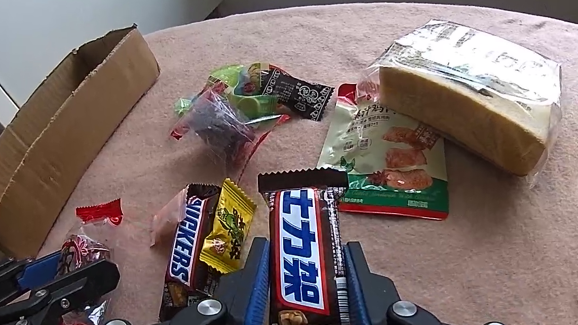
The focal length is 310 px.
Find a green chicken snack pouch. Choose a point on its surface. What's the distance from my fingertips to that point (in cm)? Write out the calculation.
Where the fingertips would meet: pixel (305, 255), depth: about 12.9 cm
Green chicken snack pouch: pixel (392, 157), depth: about 16.6 cm
Ahead = object depth - fingertip depth = 16.6 - 12.9 = 3.7 cm
Right of the fingertips: about 4.8 cm
Down from the fingertips: about -4.3 cm
Distance = sqrt(ahead^2 + right^2 + down^2) = sqrt(3.7^2 + 4.8^2 + (-4.3)^2) = 7.4 cm
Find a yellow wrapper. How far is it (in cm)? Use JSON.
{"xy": [220, 252], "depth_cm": 14.4}
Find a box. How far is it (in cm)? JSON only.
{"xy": [40, 143], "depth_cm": 18.5}
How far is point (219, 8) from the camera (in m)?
0.785
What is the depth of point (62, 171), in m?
0.213
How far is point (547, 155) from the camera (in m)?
0.123
